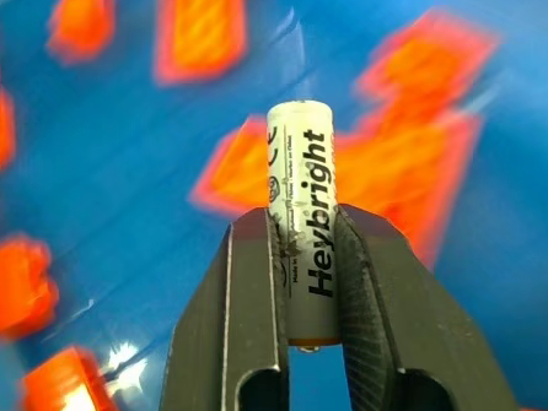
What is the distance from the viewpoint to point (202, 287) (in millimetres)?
70

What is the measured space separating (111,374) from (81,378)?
1.4 centimetres

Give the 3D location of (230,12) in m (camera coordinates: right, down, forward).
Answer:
(-0.020, -0.089, 0.218)

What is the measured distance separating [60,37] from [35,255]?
0.12 m

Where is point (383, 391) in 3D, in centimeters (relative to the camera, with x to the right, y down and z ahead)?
(1.4, 2.3, 6.3)

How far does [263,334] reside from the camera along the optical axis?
0.202ft

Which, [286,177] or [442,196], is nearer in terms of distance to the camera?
[286,177]

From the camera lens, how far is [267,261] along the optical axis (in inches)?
2.84

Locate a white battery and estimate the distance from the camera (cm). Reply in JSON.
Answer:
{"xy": [301, 171], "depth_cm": 9.6}

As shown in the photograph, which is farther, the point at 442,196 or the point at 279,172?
the point at 442,196

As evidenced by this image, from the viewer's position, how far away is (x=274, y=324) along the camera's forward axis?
63mm

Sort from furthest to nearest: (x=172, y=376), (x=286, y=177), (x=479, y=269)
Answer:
(x=479, y=269) > (x=286, y=177) > (x=172, y=376)

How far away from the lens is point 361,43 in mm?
198

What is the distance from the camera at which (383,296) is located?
0.07 meters

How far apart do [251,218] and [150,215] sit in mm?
110

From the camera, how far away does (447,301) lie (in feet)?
0.23

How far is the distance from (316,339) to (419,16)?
155mm

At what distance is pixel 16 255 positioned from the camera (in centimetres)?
16.9
